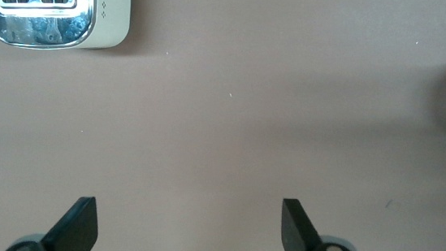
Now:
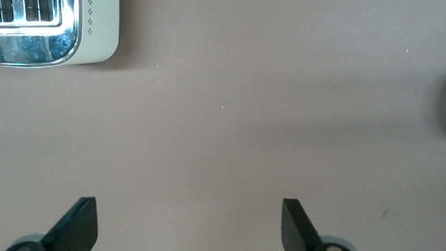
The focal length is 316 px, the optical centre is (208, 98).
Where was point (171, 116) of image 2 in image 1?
[180, 103]
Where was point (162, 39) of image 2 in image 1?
[173, 25]
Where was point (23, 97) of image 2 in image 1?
[33, 81]
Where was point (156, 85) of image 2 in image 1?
[165, 72]
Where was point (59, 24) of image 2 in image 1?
[74, 6]
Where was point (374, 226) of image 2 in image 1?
[376, 216]
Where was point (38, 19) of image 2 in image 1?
[52, 1]
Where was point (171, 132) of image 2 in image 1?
[179, 119]
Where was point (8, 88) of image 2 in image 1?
[18, 72]
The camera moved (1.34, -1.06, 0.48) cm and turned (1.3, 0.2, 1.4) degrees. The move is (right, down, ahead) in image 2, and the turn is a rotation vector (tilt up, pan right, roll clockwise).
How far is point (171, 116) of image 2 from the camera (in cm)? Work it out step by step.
Match in image 1: (180, 103)
Lens distortion: small
Corrected for the turn = (180, 103) rotated by (-1.3, -0.2, -1.4) degrees = (179, 111)
Shift in x = 179 - 171 = 8 px, too small to triangulate
Estimated depth ~ 58.7 cm
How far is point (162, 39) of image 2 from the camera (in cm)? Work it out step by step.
Match in image 1: (173, 25)
Lens distortion: small
Corrected for the turn = (173, 25) rotated by (-1.3, -0.2, -1.4) degrees = (170, 33)
Shift in x = 170 - 162 = 8 px, too small to triangulate
Estimated depth ~ 56.8 cm
